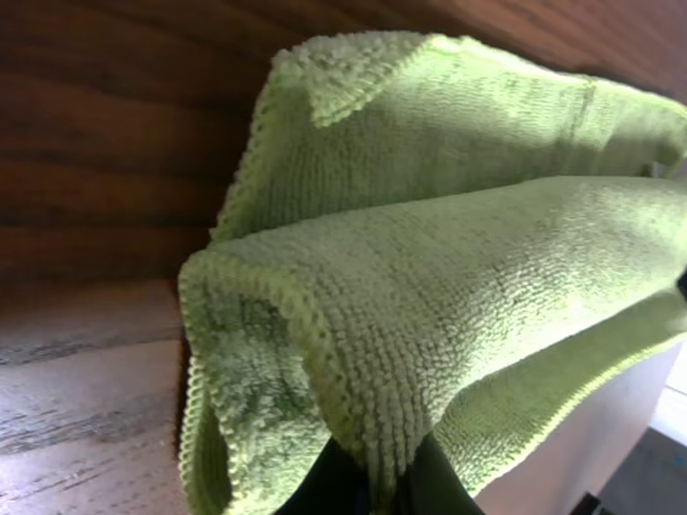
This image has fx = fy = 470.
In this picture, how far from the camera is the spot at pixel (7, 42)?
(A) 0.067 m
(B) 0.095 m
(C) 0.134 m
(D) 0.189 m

A

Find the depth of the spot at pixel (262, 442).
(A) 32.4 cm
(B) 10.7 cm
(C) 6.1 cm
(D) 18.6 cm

B

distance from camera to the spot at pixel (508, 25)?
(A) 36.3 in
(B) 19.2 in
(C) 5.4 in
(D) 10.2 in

C

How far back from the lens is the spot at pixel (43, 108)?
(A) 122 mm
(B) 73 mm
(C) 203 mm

B

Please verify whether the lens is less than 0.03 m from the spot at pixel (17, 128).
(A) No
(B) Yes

A

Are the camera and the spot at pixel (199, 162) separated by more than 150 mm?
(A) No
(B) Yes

A

